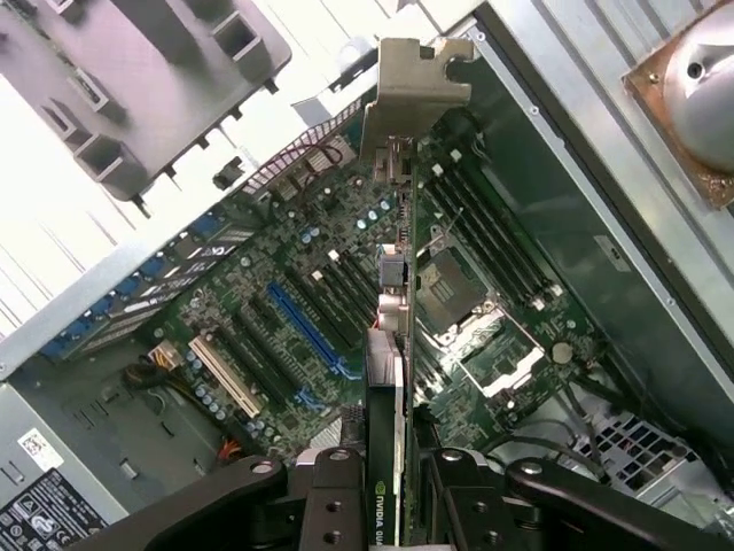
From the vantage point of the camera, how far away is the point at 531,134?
26.2 centimetres

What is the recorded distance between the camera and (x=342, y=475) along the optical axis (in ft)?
0.321

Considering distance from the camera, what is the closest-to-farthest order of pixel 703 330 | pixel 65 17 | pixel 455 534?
pixel 455 534, pixel 703 330, pixel 65 17

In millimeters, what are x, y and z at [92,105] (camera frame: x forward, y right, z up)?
(372, -228, 146)

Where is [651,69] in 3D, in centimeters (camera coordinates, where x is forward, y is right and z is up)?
(40.9, 26.2, 19.4)

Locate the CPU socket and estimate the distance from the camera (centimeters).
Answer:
(458, 293), 40.5 centimeters

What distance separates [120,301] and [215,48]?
0.245 meters

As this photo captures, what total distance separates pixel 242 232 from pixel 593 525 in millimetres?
307

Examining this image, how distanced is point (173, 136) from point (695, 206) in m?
0.494

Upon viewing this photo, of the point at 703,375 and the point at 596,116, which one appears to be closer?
the point at 703,375

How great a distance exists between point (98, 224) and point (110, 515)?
26.0 centimetres

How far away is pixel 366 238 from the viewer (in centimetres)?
39.9

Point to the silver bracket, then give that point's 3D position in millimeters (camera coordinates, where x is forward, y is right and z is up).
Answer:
(415, 71), at (110, 12, 51)

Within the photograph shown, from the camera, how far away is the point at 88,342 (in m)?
0.298

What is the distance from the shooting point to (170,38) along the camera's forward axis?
0.369 metres

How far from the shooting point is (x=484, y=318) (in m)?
0.402

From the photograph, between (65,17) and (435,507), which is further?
(65,17)

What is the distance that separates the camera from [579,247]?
0.326 metres

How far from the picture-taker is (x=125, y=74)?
1.295 feet

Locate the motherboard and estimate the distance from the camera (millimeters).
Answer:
(288, 288), 400 millimeters
